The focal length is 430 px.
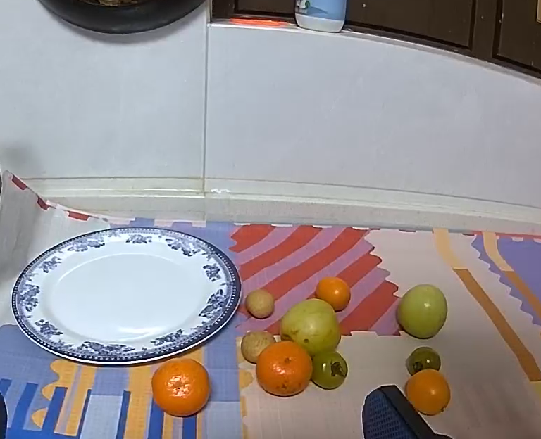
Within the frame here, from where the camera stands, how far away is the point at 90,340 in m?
0.32

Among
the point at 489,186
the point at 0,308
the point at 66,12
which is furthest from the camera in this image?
the point at 489,186

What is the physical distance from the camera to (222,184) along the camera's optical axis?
0.52m

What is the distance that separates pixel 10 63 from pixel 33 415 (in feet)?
1.28

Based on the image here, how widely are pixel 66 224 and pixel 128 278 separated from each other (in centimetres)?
12.7

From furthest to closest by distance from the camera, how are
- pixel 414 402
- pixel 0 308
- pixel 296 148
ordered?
pixel 296 148, pixel 0 308, pixel 414 402

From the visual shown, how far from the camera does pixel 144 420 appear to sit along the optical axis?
26.7 centimetres

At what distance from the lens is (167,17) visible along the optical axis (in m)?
0.41

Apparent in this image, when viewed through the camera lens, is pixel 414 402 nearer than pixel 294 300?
Yes

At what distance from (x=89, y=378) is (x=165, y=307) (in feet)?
0.35

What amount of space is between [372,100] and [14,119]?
0.43 meters

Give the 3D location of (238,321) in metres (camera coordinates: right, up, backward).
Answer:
(-0.028, -0.090, -0.378)

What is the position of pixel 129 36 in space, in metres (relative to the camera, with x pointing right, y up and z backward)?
(-0.145, 0.205, -0.427)

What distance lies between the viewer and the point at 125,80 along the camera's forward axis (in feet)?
1.47

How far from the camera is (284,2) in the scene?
0.50 m

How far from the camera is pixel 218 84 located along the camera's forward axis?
46.8cm

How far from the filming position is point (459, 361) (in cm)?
36.2

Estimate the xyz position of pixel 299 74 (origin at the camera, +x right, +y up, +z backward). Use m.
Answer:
(0.038, 0.164, -0.475)

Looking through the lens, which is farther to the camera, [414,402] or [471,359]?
[471,359]

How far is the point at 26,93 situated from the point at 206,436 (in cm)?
42.1

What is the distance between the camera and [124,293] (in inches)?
15.42

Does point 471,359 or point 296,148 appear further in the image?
point 296,148

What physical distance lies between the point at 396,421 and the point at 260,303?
0.958 feet
